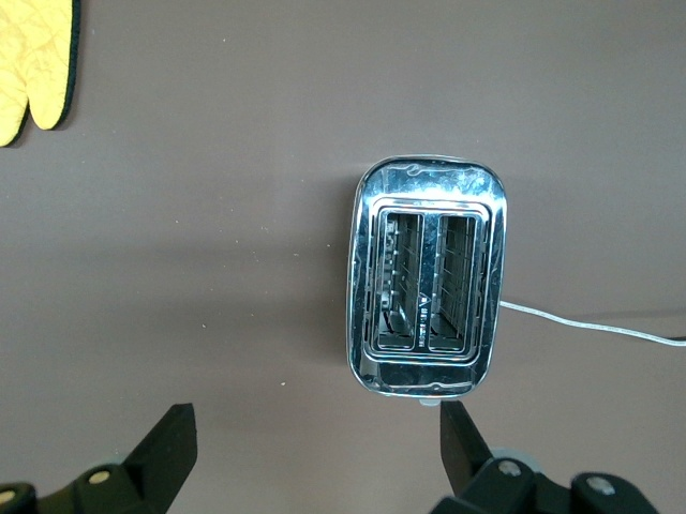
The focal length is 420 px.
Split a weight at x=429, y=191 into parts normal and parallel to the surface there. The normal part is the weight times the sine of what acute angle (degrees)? 87°
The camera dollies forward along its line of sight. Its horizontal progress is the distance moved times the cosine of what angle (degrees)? 82°
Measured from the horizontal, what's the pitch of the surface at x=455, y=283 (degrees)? 90°
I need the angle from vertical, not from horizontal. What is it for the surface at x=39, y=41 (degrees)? 89°
